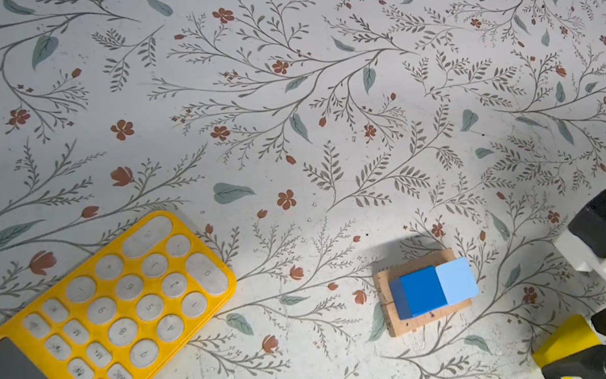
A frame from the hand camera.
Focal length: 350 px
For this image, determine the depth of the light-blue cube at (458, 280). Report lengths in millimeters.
249 mm

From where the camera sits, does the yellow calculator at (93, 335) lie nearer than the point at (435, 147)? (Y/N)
Y

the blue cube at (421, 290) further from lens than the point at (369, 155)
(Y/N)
N

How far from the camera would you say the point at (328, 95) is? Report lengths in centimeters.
35.7 cm

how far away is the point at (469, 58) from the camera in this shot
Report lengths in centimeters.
39.4 cm

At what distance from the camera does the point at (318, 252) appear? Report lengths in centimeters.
29.6 cm

